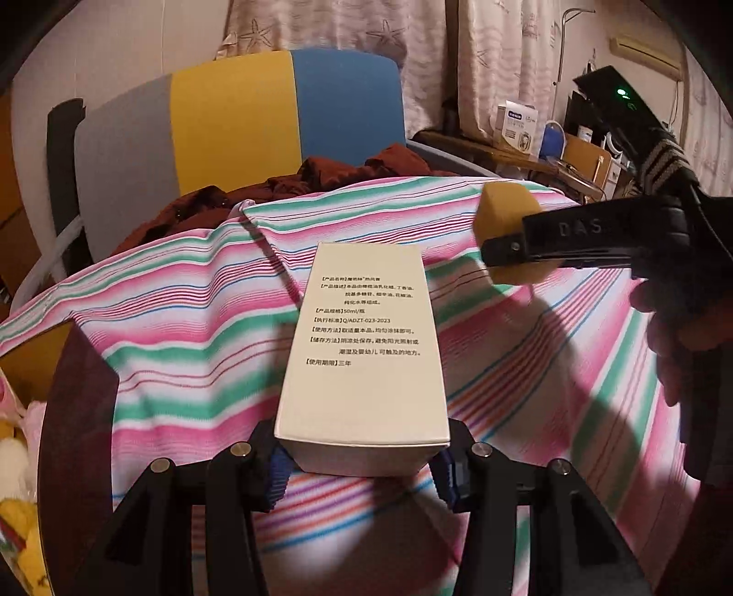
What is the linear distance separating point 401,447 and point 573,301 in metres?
0.257

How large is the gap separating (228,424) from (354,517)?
0.080m

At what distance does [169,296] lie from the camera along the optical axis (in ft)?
0.663

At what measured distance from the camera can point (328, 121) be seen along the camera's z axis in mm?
702

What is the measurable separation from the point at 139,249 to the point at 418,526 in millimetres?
395

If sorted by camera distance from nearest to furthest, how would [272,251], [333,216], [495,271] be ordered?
[495,271], [272,251], [333,216]

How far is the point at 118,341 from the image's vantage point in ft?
0.512

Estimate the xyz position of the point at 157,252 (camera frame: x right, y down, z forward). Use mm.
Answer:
(-233, -78, 257)

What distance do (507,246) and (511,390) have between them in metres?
0.088

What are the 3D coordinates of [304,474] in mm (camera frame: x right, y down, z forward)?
(-25, 68, 110)

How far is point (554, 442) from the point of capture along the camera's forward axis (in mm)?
121

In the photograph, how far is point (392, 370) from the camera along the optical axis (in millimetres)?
88

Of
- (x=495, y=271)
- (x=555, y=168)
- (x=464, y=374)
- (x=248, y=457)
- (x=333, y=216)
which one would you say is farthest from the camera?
(x=555, y=168)

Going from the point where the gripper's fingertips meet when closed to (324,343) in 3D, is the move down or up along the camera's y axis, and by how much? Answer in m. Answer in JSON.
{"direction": "up", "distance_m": 0.027}

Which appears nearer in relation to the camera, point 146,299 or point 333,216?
point 146,299

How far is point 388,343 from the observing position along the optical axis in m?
0.093

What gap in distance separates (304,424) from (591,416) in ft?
0.593

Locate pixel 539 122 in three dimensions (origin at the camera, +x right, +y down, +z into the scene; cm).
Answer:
(101.9, -112.7, 105.5)

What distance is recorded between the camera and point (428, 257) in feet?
0.845

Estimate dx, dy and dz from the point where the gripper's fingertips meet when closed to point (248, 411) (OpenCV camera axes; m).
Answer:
(-0.058, 0.013, 0.002)

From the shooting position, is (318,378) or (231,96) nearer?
(318,378)

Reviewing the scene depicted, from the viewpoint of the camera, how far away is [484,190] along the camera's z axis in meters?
0.188

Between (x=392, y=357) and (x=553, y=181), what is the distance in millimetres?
1897

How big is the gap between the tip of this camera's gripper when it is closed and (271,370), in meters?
0.053

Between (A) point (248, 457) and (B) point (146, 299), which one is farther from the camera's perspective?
(B) point (146, 299)

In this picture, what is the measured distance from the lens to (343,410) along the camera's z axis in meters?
0.079

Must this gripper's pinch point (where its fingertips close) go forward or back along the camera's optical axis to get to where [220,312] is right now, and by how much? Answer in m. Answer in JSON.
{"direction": "forward", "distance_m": 0.058}
